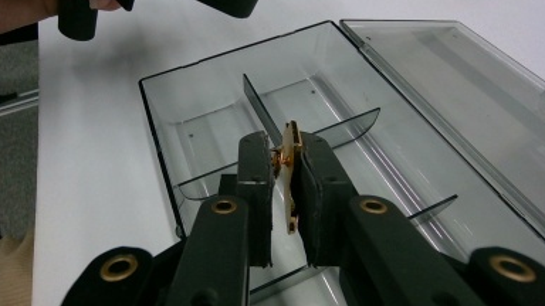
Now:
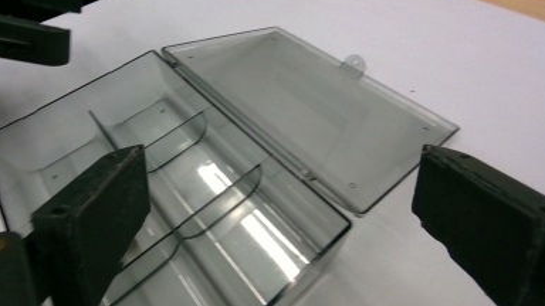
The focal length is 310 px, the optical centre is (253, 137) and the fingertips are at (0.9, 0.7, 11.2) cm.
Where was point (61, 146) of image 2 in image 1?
[200, 104]
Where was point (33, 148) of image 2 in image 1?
[174, 99]
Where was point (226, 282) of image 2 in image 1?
out of view
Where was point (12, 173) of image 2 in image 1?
[159, 121]
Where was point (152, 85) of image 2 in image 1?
[311, 60]
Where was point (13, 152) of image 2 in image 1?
[159, 99]
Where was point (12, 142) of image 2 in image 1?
[162, 89]
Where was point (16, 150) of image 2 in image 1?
[161, 98]
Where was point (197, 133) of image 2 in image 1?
[361, 130]
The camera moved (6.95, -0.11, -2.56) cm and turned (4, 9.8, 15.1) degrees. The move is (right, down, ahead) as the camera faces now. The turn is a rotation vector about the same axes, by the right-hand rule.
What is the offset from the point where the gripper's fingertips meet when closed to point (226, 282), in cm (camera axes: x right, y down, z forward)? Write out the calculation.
Same point in image 1: out of view, so can't triangulate
Depth by eye ~ 16.3 cm
Right of the camera = (x - centre x) * depth / focal length = (226 - 253) * 16.3 / 310 = -1.4 cm
Down from the camera = (y - centre y) * depth / focal length = (282 - 137) * 16.3 / 310 = 7.6 cm
Offset = (right, down, depth) - fingertips = (-1.4, 7.6, 16.3) - (0.9, 0.7, 11.2) = (-2.3, 6.9, 5.1) cm
Would closing now pinch that exact spot? no
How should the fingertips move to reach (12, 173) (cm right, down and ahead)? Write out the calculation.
Same point in image 1: (159, 121)
Lens distortion: small
Without the rotation = (159, 121) rotated by (-4, -9.8, -15.1) degrees = (100, 176)
Parallax in x = 100 - 12 = 88 px
Pixels from centre = 100 - 253 = -153 px
Depth = (focal length * move right - pixels from centre * move ahead) / parallax = (310 * 6.95 - (-153) * (-2.56)) / 88 = (2154.5 - 391.68) / 88 = 1762.82 / 88 = 20.0 cm
Right of the camera ~ -15.8 cm
Down from the camera ~ 2.4 cm
Offset = (right, down, depth) - fingertips = (-15.8, 2.4, 20.0) - (0.9, 0.7, 11.2) = (-16.7, 1.7, 8.8) cm
Would closing now pinch that exact spot? no
